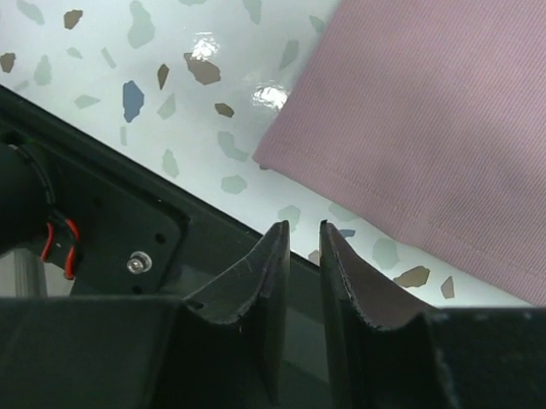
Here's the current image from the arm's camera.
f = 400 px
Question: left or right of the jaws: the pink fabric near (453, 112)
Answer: Right.

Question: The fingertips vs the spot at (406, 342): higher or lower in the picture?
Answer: Higher.

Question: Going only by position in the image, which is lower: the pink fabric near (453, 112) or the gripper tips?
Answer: The gripper tips.

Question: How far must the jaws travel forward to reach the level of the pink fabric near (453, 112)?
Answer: Roughly 6.3 cm.

